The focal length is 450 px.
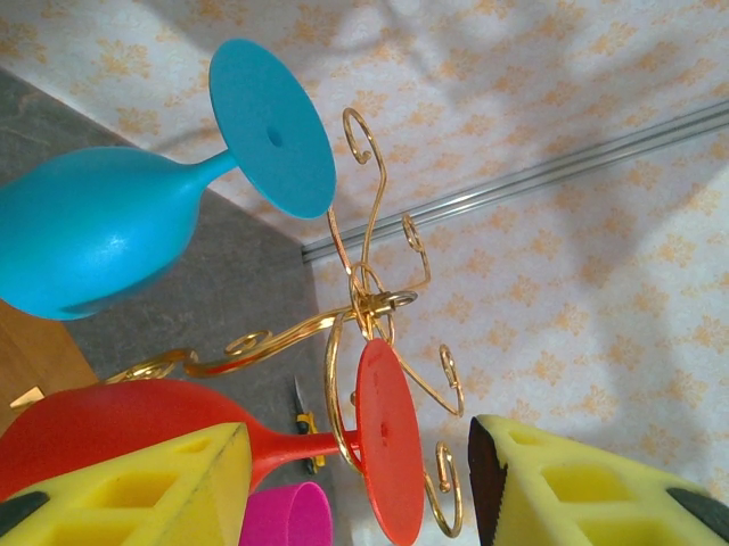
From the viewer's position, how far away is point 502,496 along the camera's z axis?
0.071 m

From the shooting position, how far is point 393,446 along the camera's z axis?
0.592 feet

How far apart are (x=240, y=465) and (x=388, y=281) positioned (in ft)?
2.751

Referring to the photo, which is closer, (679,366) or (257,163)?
(257,163)

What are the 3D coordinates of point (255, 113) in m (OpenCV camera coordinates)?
(-0.040, -0.063, 0.174)

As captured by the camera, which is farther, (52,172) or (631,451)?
(631,451)

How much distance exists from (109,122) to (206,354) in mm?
311

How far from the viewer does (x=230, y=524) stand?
0.256ft

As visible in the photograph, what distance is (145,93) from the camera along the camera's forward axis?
19.91 inches

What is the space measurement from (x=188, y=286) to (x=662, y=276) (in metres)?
0.737

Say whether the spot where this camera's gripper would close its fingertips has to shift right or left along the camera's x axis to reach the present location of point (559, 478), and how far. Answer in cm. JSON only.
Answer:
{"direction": "right", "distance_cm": 3.0}

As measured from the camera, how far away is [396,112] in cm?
61.9

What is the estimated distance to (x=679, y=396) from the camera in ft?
2.246

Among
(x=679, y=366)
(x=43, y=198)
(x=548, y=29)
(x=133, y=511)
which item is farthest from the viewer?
(x=679, y=366)

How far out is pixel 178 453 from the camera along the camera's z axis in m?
0.076

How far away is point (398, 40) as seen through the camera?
50.0cm

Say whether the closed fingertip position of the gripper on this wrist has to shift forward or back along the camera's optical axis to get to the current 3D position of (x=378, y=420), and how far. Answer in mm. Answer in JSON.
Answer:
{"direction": "forward", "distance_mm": 75}

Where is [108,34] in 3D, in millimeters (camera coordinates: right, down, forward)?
(-242, -232, 430)

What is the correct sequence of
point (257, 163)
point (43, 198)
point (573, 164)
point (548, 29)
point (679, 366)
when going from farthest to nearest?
1. point (573, 164)
2. point (679, 366)
3. point (548, 29)
4. point (43, 198)
5. point (257, 163)

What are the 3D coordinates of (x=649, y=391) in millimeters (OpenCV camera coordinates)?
(459, 186, 701)

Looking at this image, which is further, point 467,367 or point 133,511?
point 467,367

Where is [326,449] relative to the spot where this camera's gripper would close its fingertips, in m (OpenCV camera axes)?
(-0.014, 0.036, 0.086)

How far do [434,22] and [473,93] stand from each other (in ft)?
0.475

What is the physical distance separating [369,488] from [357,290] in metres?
0.134

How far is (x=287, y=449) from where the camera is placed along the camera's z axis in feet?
0.599

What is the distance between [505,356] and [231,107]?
0.738m

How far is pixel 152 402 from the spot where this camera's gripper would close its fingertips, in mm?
133
